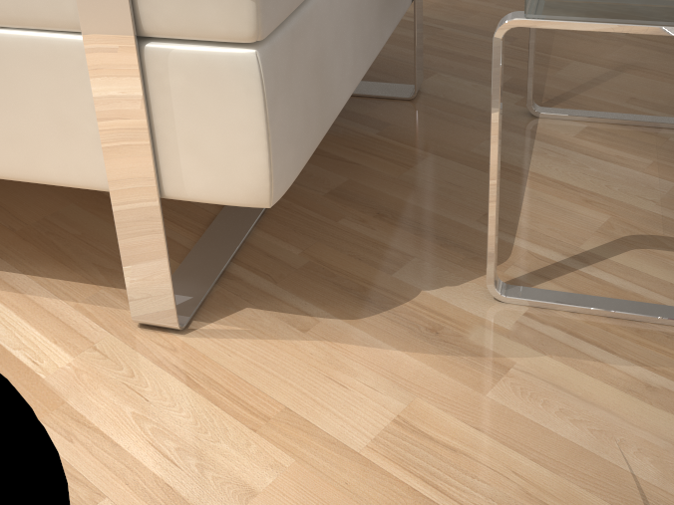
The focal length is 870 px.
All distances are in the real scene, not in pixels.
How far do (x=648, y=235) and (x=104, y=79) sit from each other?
29.4 inches

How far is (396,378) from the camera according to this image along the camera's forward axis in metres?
1.00

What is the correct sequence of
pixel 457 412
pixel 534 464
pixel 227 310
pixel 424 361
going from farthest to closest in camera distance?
1. pixel 227 310
2. pixel 424 361
3. pixel 457 412
4. pixel 534 464

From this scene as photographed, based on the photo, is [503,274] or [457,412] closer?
[457,412]

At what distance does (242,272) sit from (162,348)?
0.16m

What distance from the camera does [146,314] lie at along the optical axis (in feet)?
3.52

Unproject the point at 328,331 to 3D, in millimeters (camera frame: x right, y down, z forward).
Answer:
(-10, 90, 1072)

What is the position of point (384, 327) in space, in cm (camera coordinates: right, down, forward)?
(6, 9, 107)

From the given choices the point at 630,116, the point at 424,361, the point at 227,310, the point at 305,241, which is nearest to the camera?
the point at 424,361

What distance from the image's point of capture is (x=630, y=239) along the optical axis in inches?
46.9

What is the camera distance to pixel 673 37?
179 centimetres

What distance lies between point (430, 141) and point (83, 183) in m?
0.64

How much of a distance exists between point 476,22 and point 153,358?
3.92ft

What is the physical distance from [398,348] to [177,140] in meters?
0.35

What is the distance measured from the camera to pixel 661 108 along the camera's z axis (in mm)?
1515

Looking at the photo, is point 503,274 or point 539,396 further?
point 503,274

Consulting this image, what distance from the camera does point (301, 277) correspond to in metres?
1.16

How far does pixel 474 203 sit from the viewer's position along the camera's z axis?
1.29 m

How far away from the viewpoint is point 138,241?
101cm

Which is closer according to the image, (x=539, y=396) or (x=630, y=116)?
(x=539, y=396)

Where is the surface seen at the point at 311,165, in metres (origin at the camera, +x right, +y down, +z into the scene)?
(-0.04, -0.14, 1.40)

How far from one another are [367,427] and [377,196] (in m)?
0.45

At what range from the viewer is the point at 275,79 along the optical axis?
88 cm
